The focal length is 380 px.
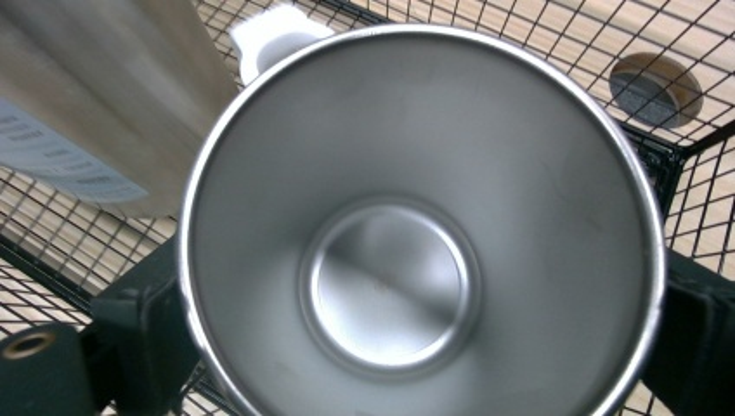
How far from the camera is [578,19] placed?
226mm

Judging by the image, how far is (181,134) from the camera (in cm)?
13.5

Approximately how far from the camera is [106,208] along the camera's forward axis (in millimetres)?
164

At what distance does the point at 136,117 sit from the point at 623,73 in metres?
0.246

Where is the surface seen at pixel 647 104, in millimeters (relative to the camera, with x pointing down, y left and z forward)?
(-57, -156, 208)

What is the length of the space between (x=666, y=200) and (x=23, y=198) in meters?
0.319

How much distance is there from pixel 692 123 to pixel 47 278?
1.115 feet

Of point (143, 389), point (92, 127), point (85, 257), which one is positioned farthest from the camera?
point (85, 257)

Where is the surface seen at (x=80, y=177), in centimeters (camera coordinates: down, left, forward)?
(-1.0, 9.7, 12.7)

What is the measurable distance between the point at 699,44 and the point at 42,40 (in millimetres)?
310

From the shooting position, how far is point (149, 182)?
0.142m

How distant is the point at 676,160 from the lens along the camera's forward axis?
19.0 centimetres

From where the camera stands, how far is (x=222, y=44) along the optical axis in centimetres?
21.7

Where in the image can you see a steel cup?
[422,227]

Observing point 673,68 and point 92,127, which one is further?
point 673,68

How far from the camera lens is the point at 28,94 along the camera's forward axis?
3.56 inches

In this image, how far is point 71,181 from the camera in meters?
0.128

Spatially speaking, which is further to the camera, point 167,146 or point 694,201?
point 694,201
